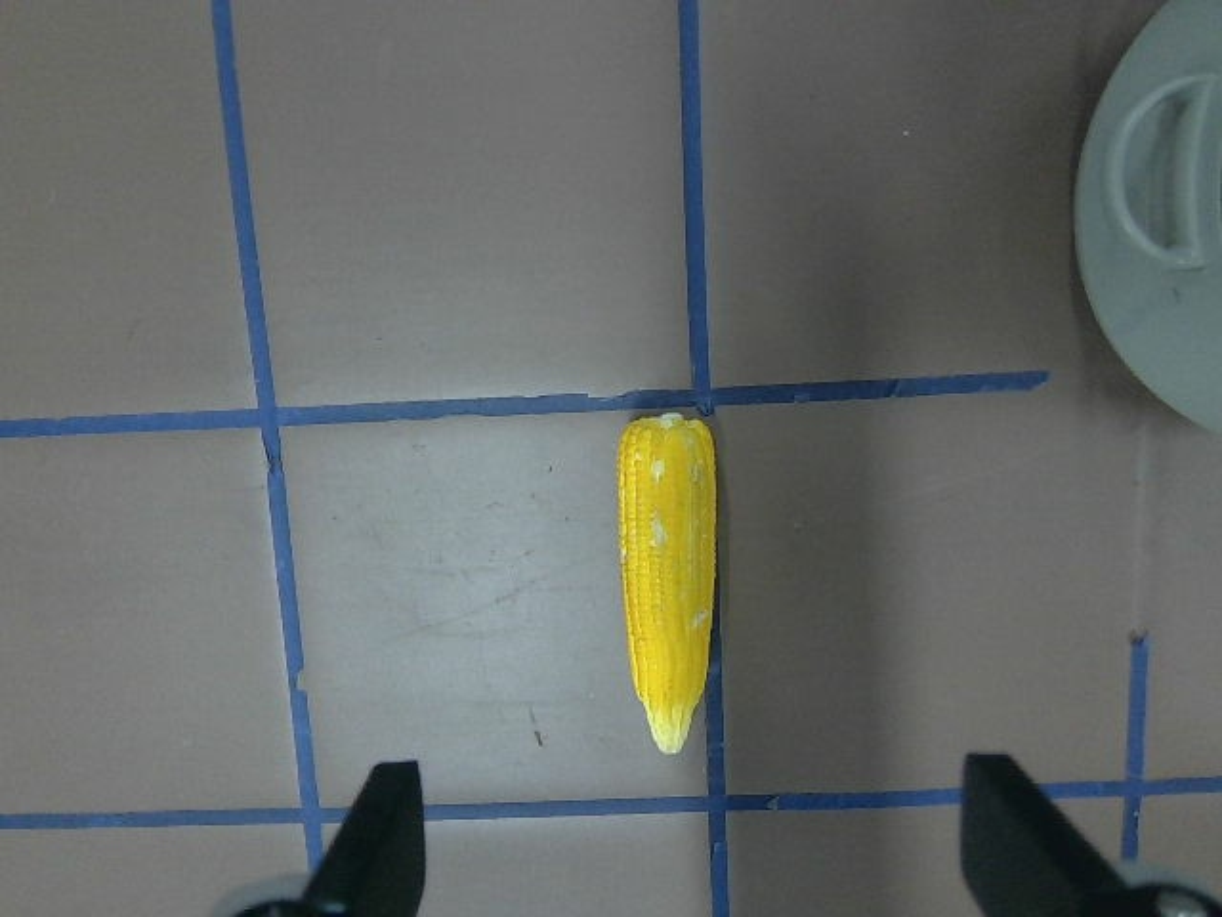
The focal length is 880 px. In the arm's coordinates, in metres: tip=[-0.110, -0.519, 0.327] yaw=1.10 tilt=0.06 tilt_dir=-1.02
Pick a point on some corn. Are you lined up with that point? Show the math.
Corn: pixel (669, 472)
Spot straight below the gripper: (658, 492)
Gap right in the picture ≈ 0.005 m
Gap up in the picture ≈ 0.009 m
Picture right, in the arm's axes = (cos(yaw), sin(yaw)) = (cos(1.10), sin(1.10)) = (0.454, 0.891)
Picture up, in the arm's axes = (-sin(yaw), cos(yaw)) = (-0.891, 0.454)
Move = gap right × picture right + gap up × picture up = 0.005 × (0.454, 0.891) + 0.009 × (-0.891, 0.454) = (-0.006, 0.009) m
Goal = tip + move = (-0.110, -0.519) + (-0.006, 0.009) = (-0.116, -0.510) m
Length of the move = √((-0.006)² + 0.009²) = 0.011 m
Lined up (within 0.02 m)? 0.011 < 0.02, so yes
